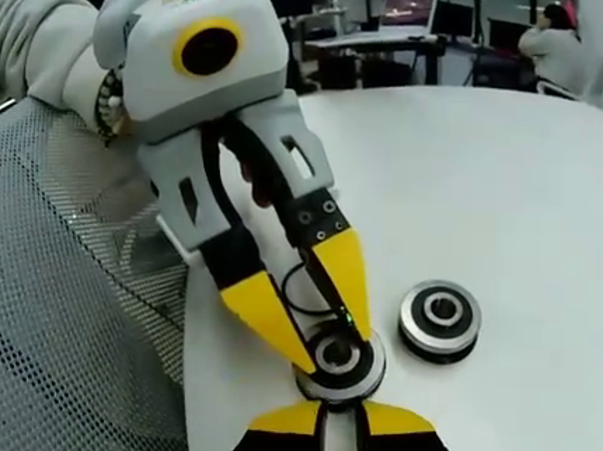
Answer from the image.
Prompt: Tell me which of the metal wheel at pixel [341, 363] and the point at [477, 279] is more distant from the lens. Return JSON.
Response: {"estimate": "point at [477, 279]"}

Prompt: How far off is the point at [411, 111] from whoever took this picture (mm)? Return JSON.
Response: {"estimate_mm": 416}

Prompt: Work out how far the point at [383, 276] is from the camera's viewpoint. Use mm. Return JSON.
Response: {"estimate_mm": 175}

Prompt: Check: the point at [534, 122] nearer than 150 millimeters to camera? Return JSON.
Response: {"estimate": false}

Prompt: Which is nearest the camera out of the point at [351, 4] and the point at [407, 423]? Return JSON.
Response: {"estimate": "point at [407, 423]"}

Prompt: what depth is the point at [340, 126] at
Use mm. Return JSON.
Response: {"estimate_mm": 382}

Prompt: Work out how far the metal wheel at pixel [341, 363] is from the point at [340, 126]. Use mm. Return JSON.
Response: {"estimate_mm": 328}

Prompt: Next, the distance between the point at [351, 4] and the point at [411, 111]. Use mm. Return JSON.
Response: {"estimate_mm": 5126}

